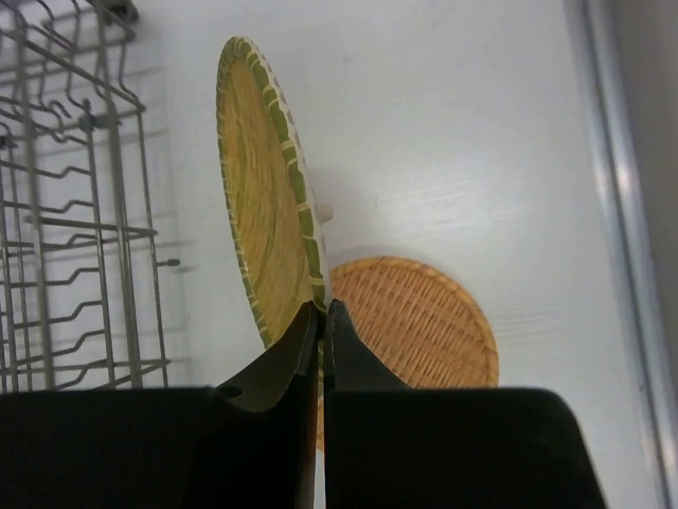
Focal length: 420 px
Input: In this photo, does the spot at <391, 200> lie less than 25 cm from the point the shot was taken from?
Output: nope
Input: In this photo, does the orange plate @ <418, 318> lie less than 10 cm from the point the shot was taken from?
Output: nope
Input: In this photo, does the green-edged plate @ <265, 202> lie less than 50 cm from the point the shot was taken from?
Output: yep
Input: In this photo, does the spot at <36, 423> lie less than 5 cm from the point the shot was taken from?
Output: yep
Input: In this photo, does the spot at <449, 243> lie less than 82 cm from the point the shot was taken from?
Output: yep
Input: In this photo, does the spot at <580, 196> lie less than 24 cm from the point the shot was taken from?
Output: nope
